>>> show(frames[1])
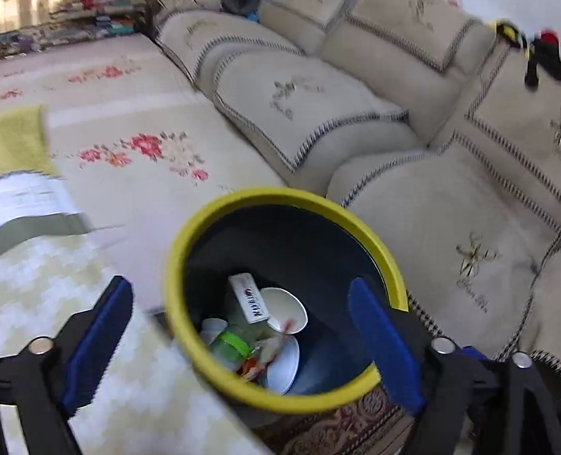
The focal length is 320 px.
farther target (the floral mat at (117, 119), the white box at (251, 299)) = the floral mat
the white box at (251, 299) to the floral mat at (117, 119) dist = 1095 mm
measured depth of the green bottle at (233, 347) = 388 mm
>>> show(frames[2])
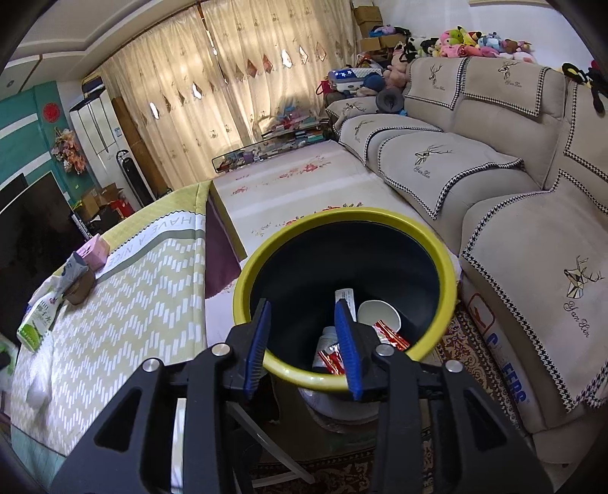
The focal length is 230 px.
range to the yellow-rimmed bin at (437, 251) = 218 mm
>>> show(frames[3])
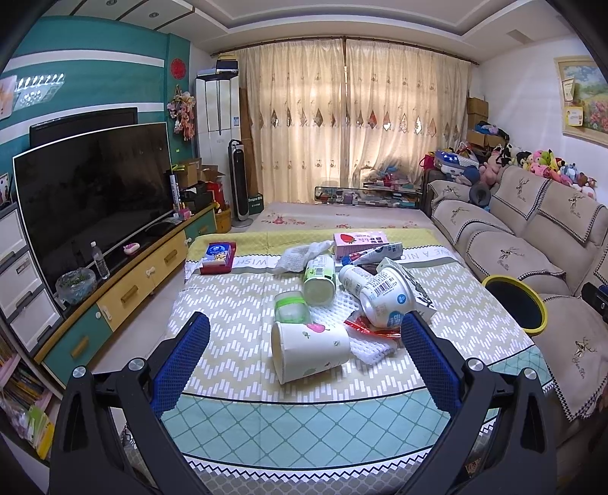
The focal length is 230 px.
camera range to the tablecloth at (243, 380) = 265 mm
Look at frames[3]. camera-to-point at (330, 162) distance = 2917 mm
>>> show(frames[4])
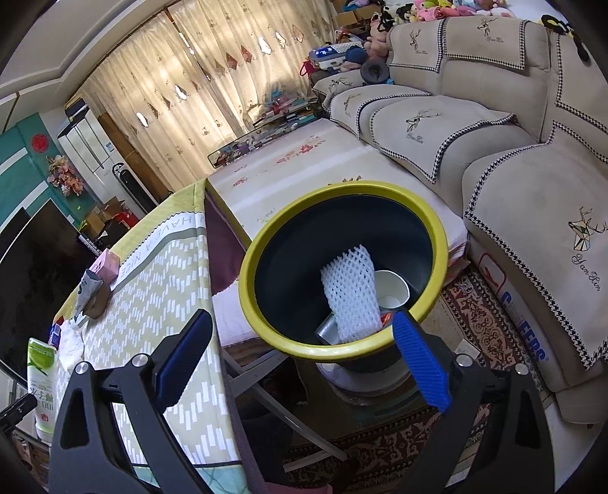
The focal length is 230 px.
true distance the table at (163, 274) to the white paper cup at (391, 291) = 340 mm
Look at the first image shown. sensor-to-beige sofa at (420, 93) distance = 1120 mm
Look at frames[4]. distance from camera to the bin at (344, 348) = 170 mm
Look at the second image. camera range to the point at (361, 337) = 87 mm
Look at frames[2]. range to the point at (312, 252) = 334 mm
